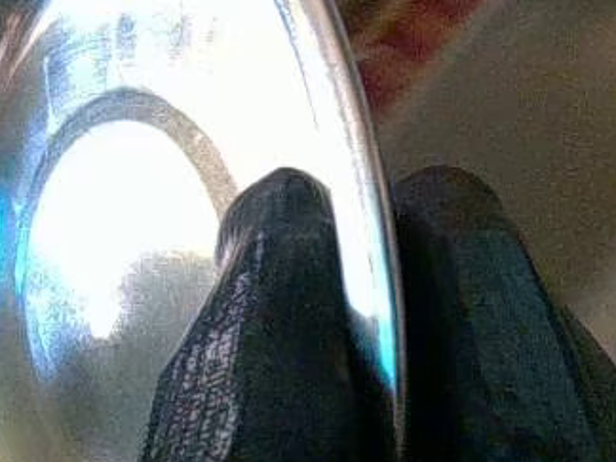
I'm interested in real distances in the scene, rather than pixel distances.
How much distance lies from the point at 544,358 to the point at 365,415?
0.016m

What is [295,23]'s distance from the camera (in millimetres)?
73

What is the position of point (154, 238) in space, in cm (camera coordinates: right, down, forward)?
(-2.8, 0.1, 14.0)

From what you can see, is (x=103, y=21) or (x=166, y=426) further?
(x=103, y=21)

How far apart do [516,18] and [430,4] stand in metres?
0.031

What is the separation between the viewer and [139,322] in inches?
5.66

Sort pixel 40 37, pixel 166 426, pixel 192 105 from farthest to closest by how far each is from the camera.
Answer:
pixel 40 37
pixel 192 105
pixel 166 426

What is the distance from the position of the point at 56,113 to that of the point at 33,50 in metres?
0.015

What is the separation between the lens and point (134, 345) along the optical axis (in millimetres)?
145

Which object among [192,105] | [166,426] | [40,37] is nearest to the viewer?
[166,426]

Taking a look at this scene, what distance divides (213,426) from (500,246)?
3.1 centimetres

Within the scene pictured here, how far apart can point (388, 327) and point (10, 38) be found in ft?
0.421

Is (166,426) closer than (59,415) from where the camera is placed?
Yes

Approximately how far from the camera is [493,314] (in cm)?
6.6

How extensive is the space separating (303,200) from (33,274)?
0.106m

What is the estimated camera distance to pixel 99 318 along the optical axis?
15.2 cm

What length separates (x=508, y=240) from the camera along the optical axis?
0.073 m

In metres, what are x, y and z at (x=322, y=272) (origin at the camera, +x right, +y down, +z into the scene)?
(0.001, 0.004, 0.072)

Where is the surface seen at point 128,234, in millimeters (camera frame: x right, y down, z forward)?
(-34, 1, 145)

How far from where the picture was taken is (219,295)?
71mm

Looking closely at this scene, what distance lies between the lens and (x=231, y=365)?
0.064 meters

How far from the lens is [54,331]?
0.164 metres

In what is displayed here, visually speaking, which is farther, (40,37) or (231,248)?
(40,37)
